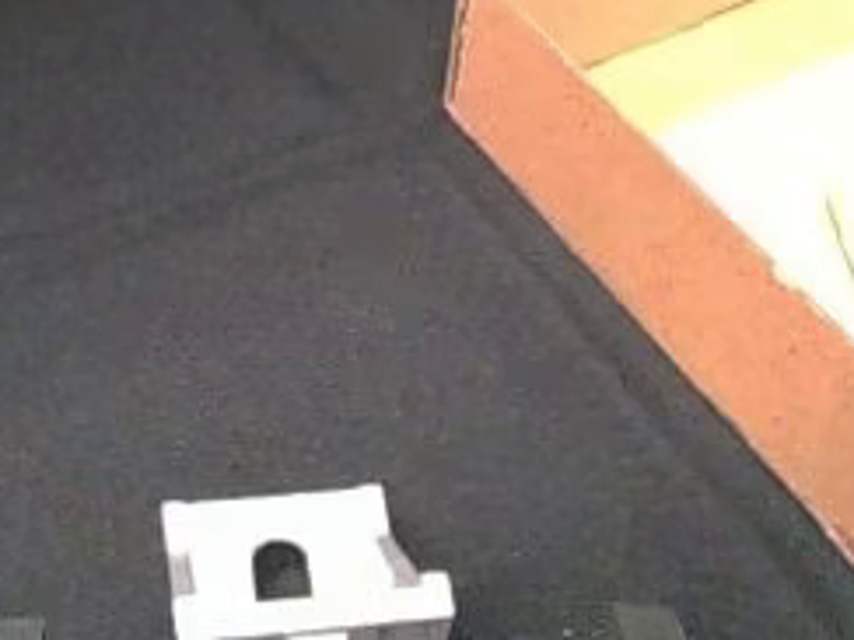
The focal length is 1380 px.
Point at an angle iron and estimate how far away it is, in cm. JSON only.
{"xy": [306, 620], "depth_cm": 17.0}
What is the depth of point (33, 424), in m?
0.24
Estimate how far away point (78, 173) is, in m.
0.28
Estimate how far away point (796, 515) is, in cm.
22.7
